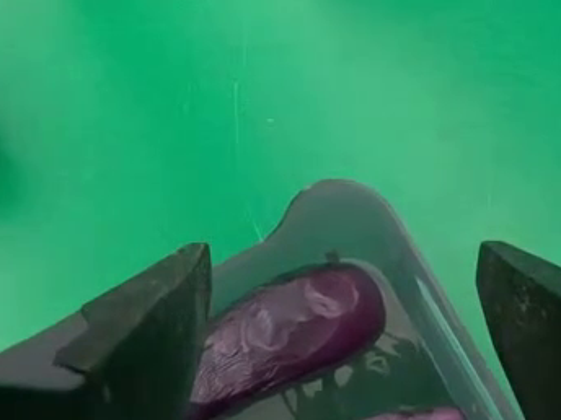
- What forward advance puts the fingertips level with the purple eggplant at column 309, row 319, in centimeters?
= 9
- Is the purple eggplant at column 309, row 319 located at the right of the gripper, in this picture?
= no
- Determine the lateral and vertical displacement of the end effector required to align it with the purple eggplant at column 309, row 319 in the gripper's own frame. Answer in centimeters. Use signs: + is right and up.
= [-1, -8]
